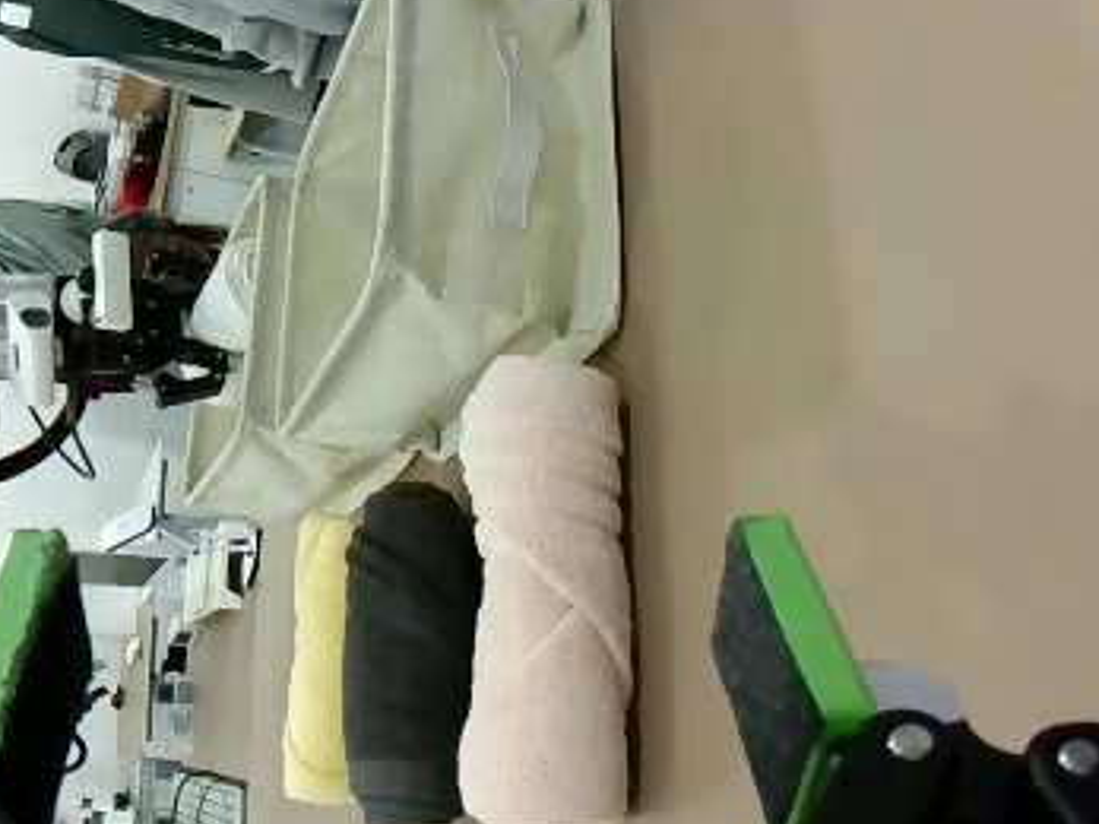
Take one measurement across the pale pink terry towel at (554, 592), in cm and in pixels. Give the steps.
Actual size ≈ 6.5 cm
Edges: (486, 592), (628, 592)
Size in pixels = 628 - 486 = 142 px
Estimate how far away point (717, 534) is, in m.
0.463
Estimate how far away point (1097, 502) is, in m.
0.282
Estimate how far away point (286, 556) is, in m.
1.201
